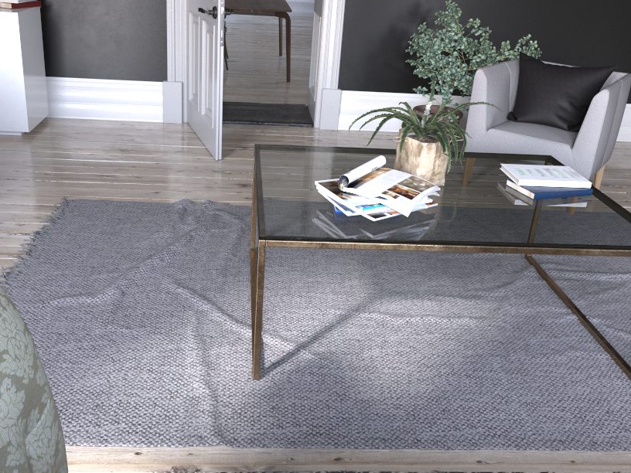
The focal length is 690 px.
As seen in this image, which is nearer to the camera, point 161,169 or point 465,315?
point 465,315

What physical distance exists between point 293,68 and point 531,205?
20.0ft

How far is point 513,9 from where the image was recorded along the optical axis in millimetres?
5564

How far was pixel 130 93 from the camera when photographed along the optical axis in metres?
5.51

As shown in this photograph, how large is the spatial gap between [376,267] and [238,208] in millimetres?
997

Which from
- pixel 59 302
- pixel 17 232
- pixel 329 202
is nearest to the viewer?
pixel 329 202

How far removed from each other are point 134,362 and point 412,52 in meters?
3.50

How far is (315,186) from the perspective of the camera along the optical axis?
2.71 m

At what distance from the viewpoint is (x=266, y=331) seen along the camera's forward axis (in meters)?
2.75

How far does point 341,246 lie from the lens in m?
2.27

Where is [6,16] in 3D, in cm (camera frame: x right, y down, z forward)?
(-211, -150, 460)

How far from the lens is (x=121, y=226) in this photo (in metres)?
3.59

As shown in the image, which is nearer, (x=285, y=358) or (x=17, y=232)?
(x=285, y=358)

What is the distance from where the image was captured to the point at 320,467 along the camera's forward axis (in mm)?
2083

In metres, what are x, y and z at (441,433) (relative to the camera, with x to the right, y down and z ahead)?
(0.41, 0.64, 2.26)

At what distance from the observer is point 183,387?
237cm

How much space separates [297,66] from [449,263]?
5.60 metres

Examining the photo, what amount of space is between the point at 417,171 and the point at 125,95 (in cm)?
350

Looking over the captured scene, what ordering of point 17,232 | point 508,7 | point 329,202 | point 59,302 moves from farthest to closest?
point 508,7
point 17,232
point 59,302
point 329,202

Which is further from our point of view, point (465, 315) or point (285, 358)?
point (465, 315)

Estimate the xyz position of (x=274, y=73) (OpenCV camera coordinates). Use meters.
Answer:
(-0.48, -1.91, 7.98)

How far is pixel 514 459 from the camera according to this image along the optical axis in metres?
2.18

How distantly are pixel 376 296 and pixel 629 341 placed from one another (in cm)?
106
